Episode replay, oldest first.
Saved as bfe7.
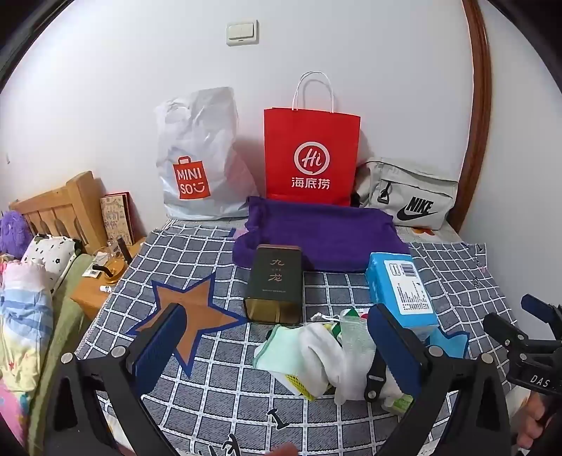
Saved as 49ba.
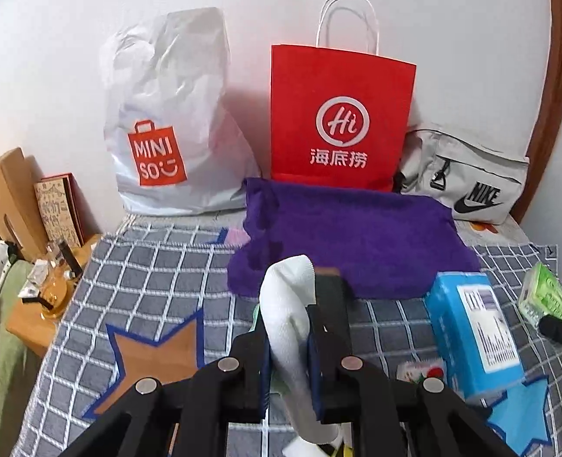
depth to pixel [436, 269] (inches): 14.0
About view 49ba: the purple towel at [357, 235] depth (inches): 16.3
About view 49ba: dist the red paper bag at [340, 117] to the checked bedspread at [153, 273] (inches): 14.3
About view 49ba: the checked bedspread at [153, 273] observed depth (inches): 13.4
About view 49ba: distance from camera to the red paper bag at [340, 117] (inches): 15.3
